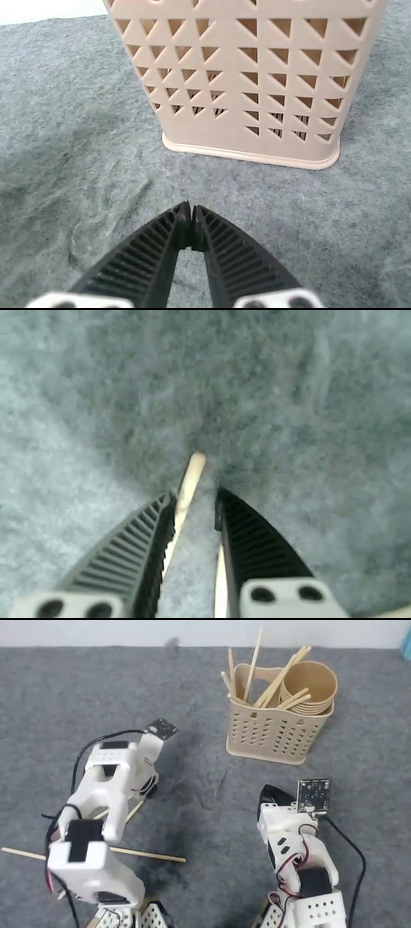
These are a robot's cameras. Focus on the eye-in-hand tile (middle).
Checking: how far is the spot at pixel 103,365 from my camera right now? [centimeters] Write numbers in words. -> ten centimetres
Please identify which of the spot at pixel 390,513 and the spot at pixel 38,388 is nearest the camera. -> the spot at pixel 38,388
Please estimate how far the wooden chopstick at 191,479 lies from the spot at pixel 332,350. [centimeters] Write numbers in words. -> seven centimetres
Give the depth of the wooden chopstick at 191,479 relative to the camera. [centimeters] Write numbers in words. -> twelve centimetres
How far off is the spot at pixel 213,411 from whoever took this picture? [centimeters] Write numbers in words. -> eleven centimetres
